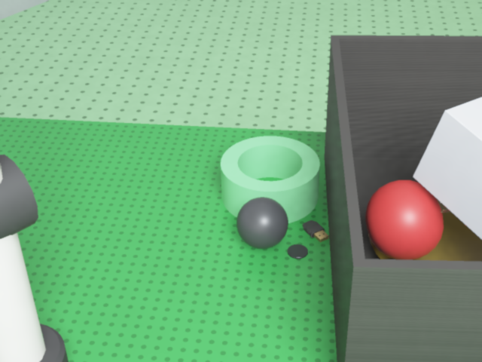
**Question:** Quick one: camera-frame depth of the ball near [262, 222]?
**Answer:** about 31.2 inches

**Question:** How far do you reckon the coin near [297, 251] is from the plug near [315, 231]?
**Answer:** about 1.4 inches

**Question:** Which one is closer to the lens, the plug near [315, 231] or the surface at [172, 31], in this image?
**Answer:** the plug near [315, 231]

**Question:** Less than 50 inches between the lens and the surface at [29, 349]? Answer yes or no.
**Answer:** yes

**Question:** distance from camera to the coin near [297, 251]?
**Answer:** about 32.3 inches

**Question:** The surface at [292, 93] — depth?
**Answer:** about 106.0 inches

